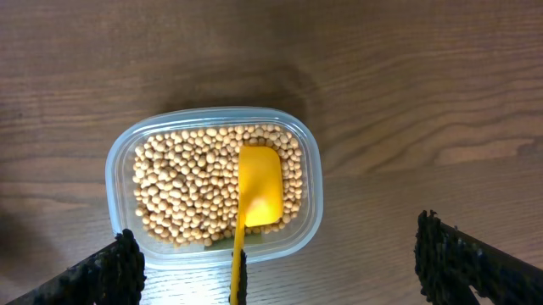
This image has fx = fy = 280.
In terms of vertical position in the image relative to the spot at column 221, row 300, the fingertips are further up.
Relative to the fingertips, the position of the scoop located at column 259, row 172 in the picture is higher.
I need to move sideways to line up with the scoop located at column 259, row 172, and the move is 0.8 cm left.
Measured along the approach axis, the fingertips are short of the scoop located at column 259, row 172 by 11.3 cm.
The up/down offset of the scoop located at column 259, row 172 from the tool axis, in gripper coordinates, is 3.1 cm down.
